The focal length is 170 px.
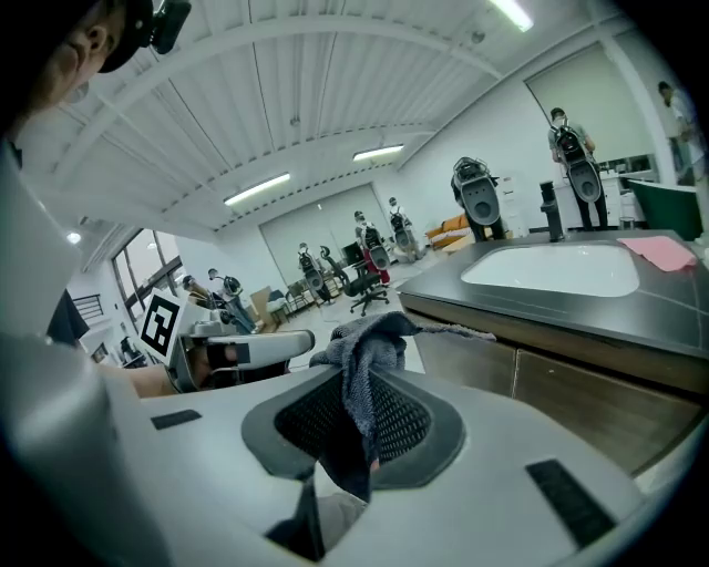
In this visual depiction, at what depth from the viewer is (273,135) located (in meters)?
1.729

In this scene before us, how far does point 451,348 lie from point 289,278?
4437 millimetres

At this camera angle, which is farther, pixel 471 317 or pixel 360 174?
pixel 360 174

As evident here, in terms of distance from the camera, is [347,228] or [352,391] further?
[347,228]

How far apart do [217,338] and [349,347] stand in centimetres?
13.9

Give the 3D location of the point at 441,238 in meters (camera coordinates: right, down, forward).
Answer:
(2.101, -1.106, 3.843)

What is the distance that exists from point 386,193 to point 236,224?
4202 mm

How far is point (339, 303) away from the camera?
3.327m

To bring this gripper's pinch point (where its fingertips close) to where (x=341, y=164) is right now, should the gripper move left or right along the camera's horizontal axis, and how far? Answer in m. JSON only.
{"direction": "left", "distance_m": 0.343}

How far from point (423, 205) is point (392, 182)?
1179mm

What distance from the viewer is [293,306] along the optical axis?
4156 millimetres

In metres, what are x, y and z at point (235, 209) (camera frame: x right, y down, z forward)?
(-2.693, -1.633, 3.093)

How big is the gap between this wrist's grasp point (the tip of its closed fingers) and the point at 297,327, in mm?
3227

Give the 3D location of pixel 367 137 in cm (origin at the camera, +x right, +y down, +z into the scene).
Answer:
(19.0, -261.5, 246.7)

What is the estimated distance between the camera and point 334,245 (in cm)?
451.7

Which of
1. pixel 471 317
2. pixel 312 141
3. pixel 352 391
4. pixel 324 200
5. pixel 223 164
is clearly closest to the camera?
pixel 352 391

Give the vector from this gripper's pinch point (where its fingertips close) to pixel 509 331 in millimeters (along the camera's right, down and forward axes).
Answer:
(282, 35, 130)

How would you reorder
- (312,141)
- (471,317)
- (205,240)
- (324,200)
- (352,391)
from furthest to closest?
(324,200)
(205,240)
(312,141)
(471,317)
(352,391)

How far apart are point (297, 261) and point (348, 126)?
3.292 meters

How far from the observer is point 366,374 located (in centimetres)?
9.3

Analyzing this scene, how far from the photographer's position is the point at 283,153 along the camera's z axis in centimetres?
215.9

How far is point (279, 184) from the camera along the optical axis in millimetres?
3127

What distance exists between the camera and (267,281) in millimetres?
4100

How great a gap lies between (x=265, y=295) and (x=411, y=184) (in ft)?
16.656

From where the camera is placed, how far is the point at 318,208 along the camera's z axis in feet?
14.054

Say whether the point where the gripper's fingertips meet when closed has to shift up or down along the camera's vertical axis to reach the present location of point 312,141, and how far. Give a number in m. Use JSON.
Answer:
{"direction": "up", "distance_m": 2.380}

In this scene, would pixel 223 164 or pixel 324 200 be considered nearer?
pixel 223 164
